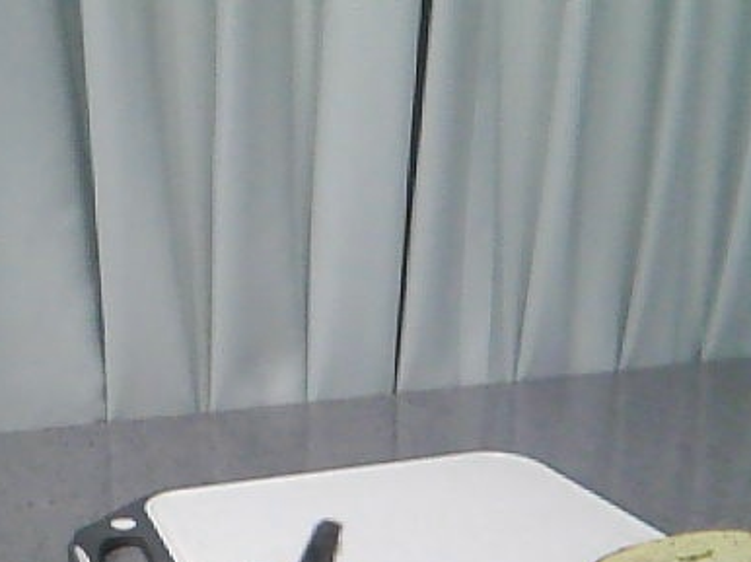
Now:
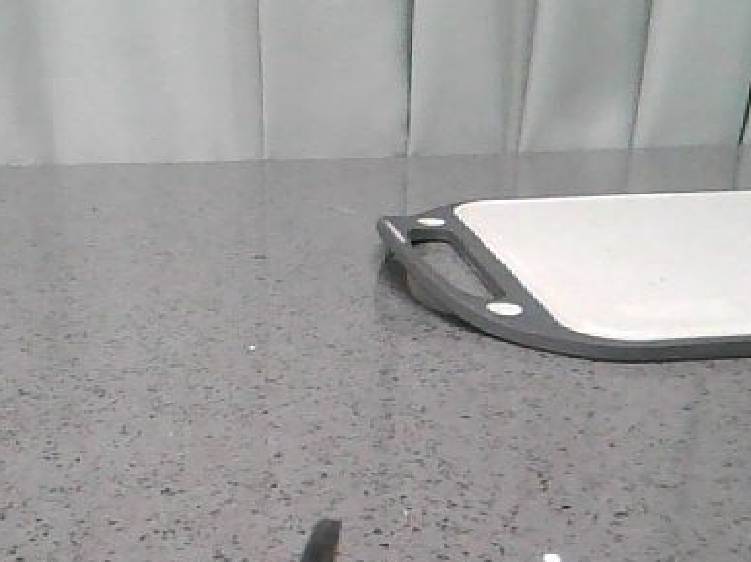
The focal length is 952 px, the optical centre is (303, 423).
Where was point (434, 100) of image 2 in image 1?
[129, 372]
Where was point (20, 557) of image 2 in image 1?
out of view
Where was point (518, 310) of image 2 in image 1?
out of view
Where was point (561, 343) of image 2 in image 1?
out of view
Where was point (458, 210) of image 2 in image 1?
[148, 506]
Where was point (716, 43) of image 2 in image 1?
[366, 314]
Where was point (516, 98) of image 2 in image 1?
[203, 365]
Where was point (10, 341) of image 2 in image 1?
out of view
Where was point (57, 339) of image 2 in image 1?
out of view
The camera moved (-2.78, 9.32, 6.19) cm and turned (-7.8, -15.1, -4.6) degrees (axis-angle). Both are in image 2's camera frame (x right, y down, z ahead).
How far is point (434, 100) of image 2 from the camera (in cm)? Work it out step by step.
Same point in image 1: (129, 372)
Lens distortion: small
Without the rotation = (129, 372) rotated by (7.8, 15.1, 4.6) degrees = (391, 237)
Parallax in y = 237 - 100 = 137 px
Pixels from centre = 237 - 423 = -186 px
Depth = (focal length * move down - pixels from centre * move ahead) / parallax = (952 * 9.32 - (-186) * 6.19) / 137 = (8872.64 - (-1151.34)) / 137 = 10023.98 / 137 = 73.2 cm
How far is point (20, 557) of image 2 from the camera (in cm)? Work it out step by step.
Same point in image 1: out of view, so can't triangulate
Estimated depth ~ 26.5 cm
